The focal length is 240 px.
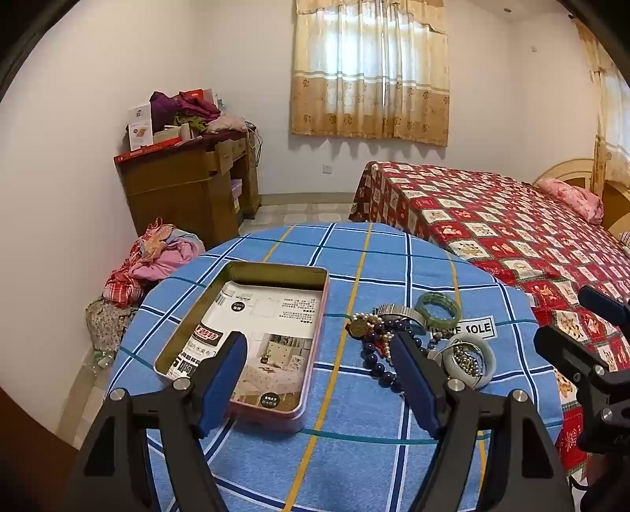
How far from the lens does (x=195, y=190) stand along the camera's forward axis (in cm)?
105.5

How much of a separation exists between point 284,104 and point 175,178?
1.297 metres

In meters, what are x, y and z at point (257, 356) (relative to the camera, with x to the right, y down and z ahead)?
(-0.067, 0.094, 0.251)

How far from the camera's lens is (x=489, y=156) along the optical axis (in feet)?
6.190

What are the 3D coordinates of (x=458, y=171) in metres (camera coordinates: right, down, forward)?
(0.885, -0.628, 1.249)

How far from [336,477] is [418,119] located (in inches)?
93.97

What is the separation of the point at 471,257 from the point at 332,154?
1.916m

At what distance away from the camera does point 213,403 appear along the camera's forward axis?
0.226ft

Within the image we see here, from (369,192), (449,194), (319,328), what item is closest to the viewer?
(319,328)

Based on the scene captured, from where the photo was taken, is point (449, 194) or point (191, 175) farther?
point (191, 175)

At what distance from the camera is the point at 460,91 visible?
5.044 feet

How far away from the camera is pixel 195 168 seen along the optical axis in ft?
3.254

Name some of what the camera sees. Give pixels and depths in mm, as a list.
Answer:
- wooden desk [189, 189]: 1046 mm
- open pink tin box [252, 335]: 276 mm

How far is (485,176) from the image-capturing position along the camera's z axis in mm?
1284

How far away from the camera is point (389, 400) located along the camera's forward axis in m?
0.205

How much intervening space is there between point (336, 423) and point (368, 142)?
225.7 centimetres

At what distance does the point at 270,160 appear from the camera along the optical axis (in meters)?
2.046

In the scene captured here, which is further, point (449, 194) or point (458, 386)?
point (449, 194)
